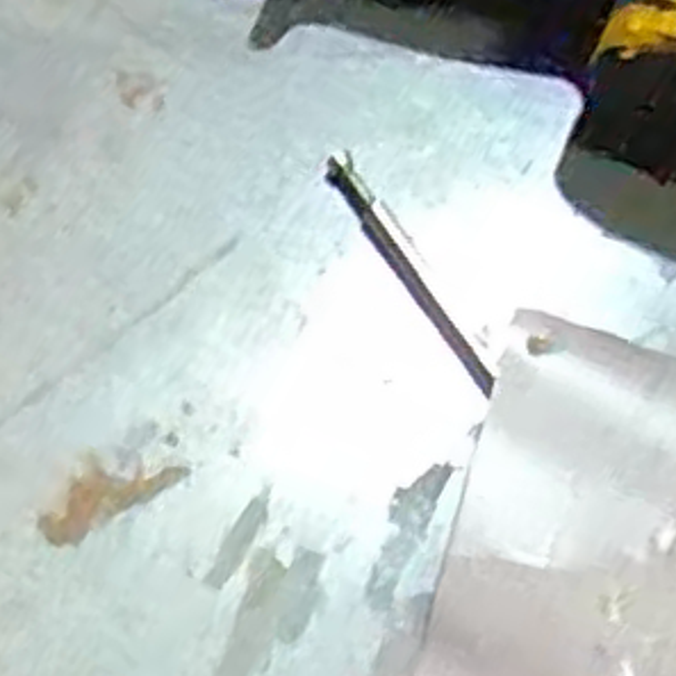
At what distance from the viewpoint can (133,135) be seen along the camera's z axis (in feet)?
1.488

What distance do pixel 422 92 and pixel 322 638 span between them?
0.606 feet

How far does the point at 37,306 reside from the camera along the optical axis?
1.412 ft

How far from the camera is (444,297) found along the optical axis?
43.2 cm

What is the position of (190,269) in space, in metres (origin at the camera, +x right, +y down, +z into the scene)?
(-0.047, -0.022, 0.433)

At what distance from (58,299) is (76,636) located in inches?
4.10

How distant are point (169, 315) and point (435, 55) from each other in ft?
0.433

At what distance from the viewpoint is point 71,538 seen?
1.331 feet

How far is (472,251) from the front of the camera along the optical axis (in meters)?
0.441

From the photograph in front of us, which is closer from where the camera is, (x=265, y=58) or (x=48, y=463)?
(x=48, y=463)

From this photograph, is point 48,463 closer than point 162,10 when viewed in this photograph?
Yes

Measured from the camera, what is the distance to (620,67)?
0.416 m

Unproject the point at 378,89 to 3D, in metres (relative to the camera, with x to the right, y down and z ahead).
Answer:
(0.014, -0.084, 0.464)

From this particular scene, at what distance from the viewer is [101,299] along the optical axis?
0.430 m

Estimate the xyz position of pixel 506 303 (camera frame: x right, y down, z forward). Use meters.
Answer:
(0.052, -0.011, 0.432)

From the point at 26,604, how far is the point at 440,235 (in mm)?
170

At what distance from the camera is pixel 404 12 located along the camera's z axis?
471 mm

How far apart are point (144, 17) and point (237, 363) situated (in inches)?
5.36

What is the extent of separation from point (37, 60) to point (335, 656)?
0.729 feet

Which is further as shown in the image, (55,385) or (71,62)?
(71,62)

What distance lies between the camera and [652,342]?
1.410 feet
